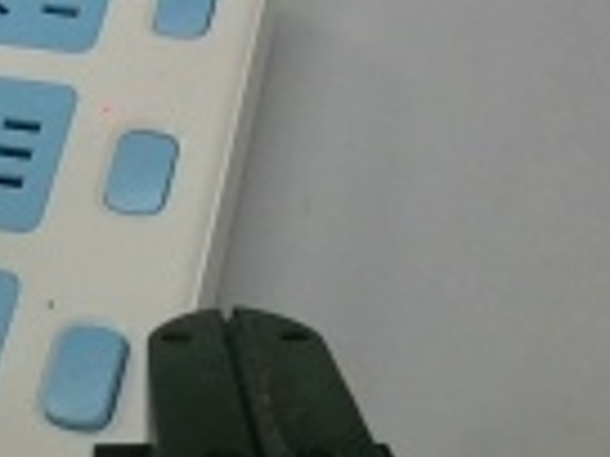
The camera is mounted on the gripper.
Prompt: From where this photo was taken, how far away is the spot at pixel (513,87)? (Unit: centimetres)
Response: That's 23.6 cm.

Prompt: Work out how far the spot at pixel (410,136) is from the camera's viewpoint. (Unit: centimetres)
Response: I'd say 22.7 cm.

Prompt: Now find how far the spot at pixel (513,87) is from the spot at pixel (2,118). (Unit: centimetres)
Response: Around 11.7 cm, point to point.

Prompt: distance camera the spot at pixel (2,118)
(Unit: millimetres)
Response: Estimated at 186 mm.

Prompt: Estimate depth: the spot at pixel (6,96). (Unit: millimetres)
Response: Roughly 189 mm from the viewpoint.

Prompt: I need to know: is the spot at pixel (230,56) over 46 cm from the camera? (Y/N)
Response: N

